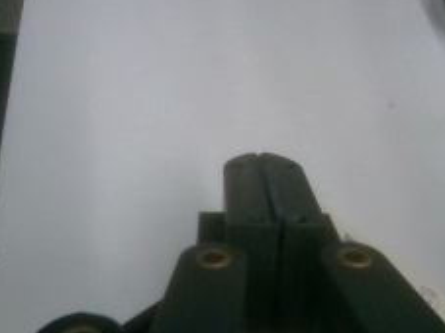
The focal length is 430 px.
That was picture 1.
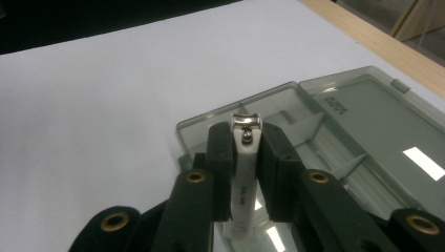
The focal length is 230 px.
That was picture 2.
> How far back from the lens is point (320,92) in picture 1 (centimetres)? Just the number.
16.6
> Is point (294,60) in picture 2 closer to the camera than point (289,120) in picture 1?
no
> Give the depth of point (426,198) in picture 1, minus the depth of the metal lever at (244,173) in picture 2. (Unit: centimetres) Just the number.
6.1
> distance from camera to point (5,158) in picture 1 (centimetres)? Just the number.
13.7
